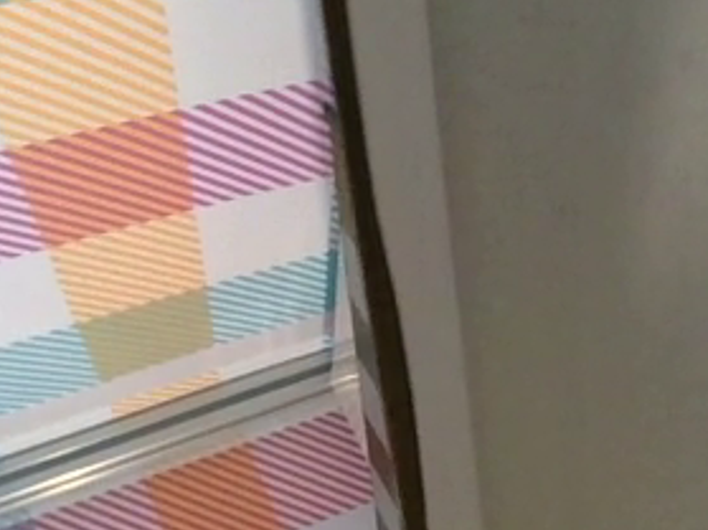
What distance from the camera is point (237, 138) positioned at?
1.900ft

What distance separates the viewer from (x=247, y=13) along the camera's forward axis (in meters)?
0.509

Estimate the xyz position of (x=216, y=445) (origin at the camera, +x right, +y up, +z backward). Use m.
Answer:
(-0.111, -0.148, -0.823)

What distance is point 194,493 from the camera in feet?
2.632

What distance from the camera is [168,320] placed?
0.710m

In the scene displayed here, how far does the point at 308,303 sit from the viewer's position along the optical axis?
2.502 feet

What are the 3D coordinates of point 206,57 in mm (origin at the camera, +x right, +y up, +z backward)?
(-71, 101, -523)

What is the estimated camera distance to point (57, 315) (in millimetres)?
654

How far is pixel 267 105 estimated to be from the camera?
567 mm

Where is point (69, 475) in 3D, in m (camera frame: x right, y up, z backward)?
(-0.221, -0.166, -0.791)

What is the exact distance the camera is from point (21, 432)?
75.9cm

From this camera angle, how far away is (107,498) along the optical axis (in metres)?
0.797

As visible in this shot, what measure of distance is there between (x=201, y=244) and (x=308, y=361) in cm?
21.4
